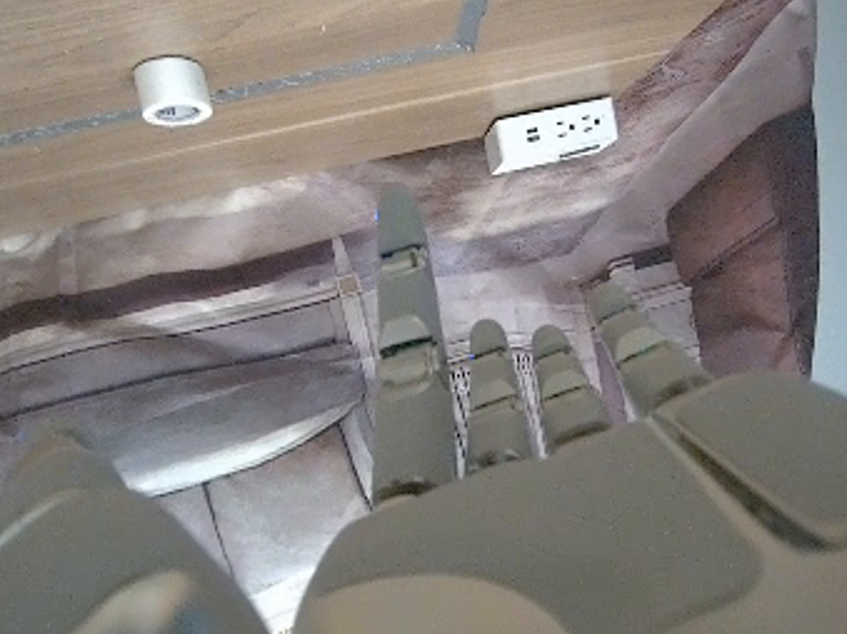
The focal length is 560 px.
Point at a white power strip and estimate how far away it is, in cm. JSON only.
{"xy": [550, 136], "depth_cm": 62.7}
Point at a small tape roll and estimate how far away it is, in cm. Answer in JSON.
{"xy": [168, 78], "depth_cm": 33.0}
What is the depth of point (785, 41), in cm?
61.8
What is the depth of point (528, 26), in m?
0.40
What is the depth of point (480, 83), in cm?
49.7
